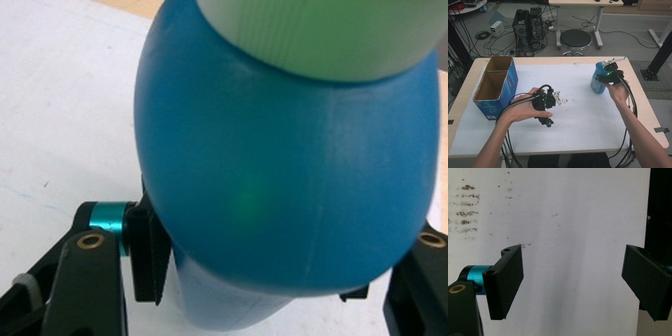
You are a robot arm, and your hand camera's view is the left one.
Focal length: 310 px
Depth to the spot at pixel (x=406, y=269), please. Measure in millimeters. 70
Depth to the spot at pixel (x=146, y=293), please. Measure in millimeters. 87
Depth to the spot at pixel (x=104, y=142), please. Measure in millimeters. 226
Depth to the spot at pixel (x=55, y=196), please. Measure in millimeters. 201
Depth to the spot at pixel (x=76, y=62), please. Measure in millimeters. 261
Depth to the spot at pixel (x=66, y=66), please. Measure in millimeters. 257
